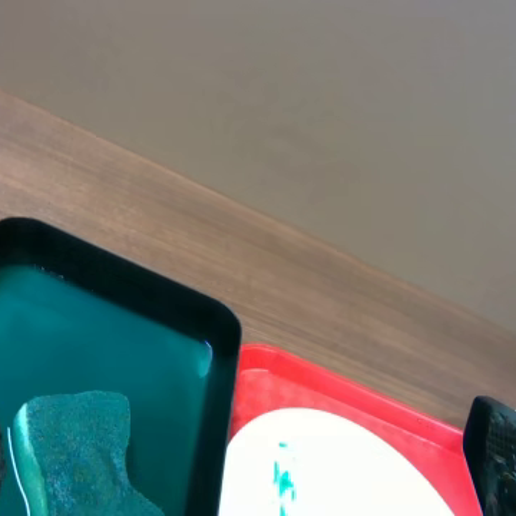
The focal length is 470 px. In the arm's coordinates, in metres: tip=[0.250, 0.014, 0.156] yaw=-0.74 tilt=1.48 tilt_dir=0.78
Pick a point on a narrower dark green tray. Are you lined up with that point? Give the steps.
Narrower dark green tray: at (40, 317)
Spot straight below the gripper: below the picture
Error right in the picture ≈ -0.065 m
Error up in the picture ≈ 0.181 m
Picture right, in the arm's axes = (cos(yaw), sin(yaw)) = (cos(-0.74), sin(-0.74)) = (0.738, -0.674)
Picture up, in the arm's axes = (-sin(yaw), cos(yaw)) = (0.674, 0.738)
Move = error right · picture right + error up · picture up = -0.065 · (0.738, -0.674) + 0.181 · (0.674, 0.738) = (0.074, 0.177) m
New position = tip + move = (0.250, 0.014) + (0.074, 0.177) = (0.324, 0.191) m
Distance to move = √(0.074² + 0.177²) = 0.192 m
Lined up (within 0.02 m)? 0.192 ≥ 0.02, so no
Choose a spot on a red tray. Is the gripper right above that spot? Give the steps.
Red tray: at (283, 381)
Spot straight below the gripper: below the picture
Error right in the picture ≈ 0.123 m
Error up in the picture ≈ 0.202 m
Picture right, in the arm's axes = (cos(yaw), sin(yaw)) = (cos(-0.74), sin(-0.74)) = (0.738, -0.674)
Picture up, in the arm's axes = (-sin(yaw), cos(yaw)) = (0.674, 0.738)
Move = error right · picture right + error up · picture up = 0.123 · (0.738, -0.674) + 0.202 · (0.674, 0.738) = (0.227, 0.066) m
New position = tip + move = (0.250, 0.014) + (0.227, 0.066) = (0.477, 0.080) m
Distance to move = √(0.227² + 0.066²) = 0.236 m
Lined up (within 0.02 m)? 0.236 ≥ 0.02, so no
